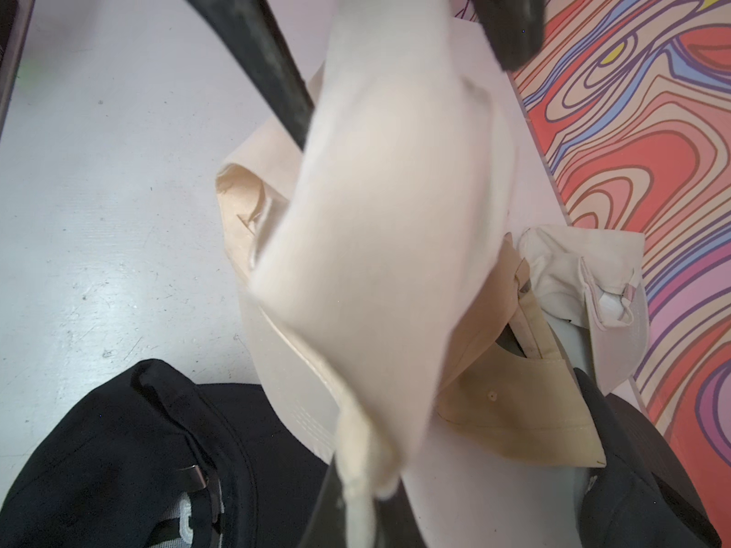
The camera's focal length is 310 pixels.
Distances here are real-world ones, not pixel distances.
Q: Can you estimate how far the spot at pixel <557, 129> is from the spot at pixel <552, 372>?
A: 0.439 m
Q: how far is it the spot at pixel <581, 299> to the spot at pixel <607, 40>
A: 0.397 m
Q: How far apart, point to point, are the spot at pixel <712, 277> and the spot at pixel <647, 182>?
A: 0.139 m
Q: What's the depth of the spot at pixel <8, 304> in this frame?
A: 0.255 m
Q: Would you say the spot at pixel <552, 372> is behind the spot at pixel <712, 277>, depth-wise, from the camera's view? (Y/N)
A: N
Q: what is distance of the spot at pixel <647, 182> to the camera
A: 0.430 m
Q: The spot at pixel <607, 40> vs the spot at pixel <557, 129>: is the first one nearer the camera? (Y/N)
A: Y
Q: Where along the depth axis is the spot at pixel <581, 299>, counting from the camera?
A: 0.355 m
